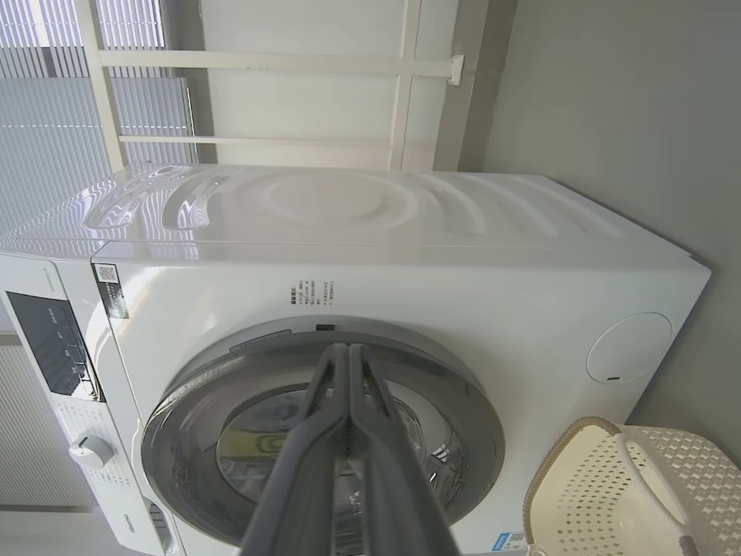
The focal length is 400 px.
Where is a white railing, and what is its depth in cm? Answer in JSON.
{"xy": [399, 66], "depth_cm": 98.1}
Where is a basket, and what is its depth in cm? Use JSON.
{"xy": [691, 503], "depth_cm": 33.2}
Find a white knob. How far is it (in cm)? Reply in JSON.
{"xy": [90, 451], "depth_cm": 50.8}
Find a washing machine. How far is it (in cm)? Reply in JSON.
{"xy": [184, 284], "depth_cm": 38.7}
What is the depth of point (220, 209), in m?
0.487
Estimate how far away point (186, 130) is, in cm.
107.0
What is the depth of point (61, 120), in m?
1.064
